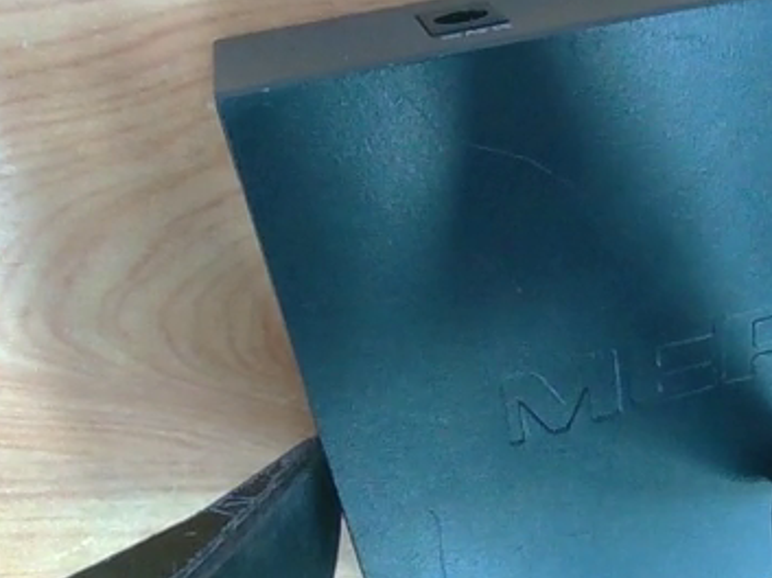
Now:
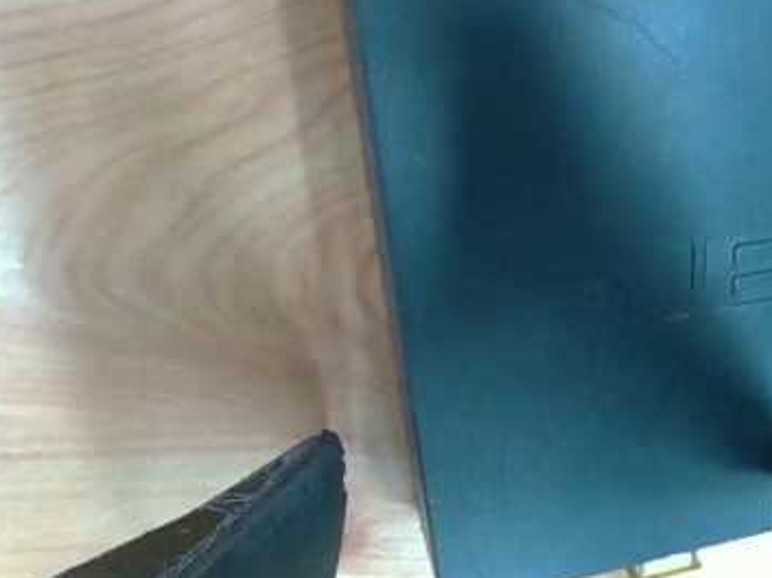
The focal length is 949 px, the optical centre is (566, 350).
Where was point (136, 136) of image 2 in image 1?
[93, 182]
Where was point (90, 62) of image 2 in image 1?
[46, 108]
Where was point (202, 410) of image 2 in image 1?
[159, 452]
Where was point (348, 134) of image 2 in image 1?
hidden
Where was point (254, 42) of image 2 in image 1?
hidden
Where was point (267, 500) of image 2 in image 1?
on the gripper
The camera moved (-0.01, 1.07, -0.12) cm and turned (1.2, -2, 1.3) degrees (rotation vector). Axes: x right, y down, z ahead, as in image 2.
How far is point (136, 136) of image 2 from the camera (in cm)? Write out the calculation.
Match in image 1: (93, 182)
Lens distortion: small
Without the rotation = (93, 182) rotated by (-1.2, 2, -1.3) degrees = (132, 215)
Disparity in y = 215 − 136 = 79 px
Pixels from centre = 215 − 350 = -135 px
Depth = (focal length × move down − pixels from centre × move ahead) ÷ disparity = (949 × 1.07 − (-135) × (-0.12)) ÷ 79 = (1015.43 − 16.2) ÷ 79 = 999.23 ÷ 79 = 12.6 cm
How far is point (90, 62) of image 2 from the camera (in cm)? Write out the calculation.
Match in image 1: (46, 108)
Lens distortion: small
Without the rotation = (46, 108) rotated by (-1.2, 2, -1.3) degrees = (86, 144)
Disparity in y = 144 − 62 = 82 px
Pixels from centre = 144 − 350 = -206 px
Depth = (focal length × move down − pixels from centre × move ahead) ÷ disparity = (949 × 1.07 − (-206) × (-0.12)) ÷ 82 = (1015.43 − 24.72) ÷ 82 = 990.71 ÷ 82 = 12.1 cm
